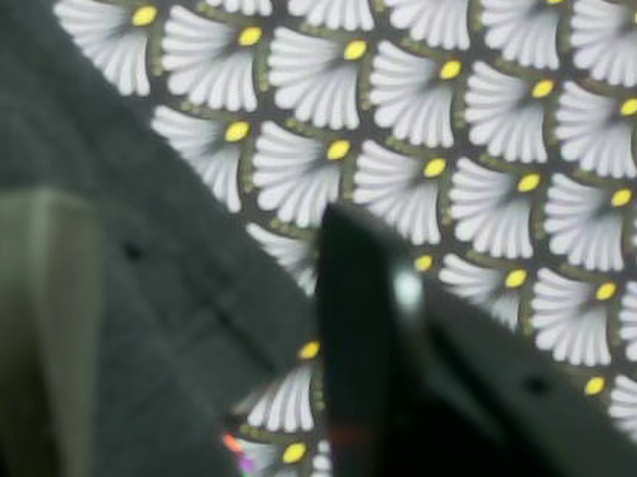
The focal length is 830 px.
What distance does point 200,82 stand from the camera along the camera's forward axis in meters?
0.21

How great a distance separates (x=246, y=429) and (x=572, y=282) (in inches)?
3.98

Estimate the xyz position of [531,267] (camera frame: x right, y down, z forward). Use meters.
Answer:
(0.057, 0.009, 0.240)

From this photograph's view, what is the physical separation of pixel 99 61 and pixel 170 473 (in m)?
0.10

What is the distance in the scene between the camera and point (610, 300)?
0.807 feet

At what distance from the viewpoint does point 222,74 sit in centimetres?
21.7

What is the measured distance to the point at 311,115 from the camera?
223mm

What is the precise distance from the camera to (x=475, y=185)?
0.24 meters

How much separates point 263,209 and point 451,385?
139 millimetres

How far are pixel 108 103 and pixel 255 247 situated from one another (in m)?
0.05

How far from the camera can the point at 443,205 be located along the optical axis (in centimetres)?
23.3

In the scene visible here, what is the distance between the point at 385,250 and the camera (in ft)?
0.31

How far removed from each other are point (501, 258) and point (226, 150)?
0.08 metres

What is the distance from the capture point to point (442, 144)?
0.23m

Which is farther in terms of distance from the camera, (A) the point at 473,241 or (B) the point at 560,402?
(A) the point at 473,241

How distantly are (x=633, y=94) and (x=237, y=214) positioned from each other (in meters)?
0.12

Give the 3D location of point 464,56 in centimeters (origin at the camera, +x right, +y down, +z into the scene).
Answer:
(3.8, -4.9, 24.0)

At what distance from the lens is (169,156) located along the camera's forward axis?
20.5 centimetres

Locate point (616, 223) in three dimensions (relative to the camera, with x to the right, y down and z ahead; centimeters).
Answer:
(8.2, -0.3, 25.0)
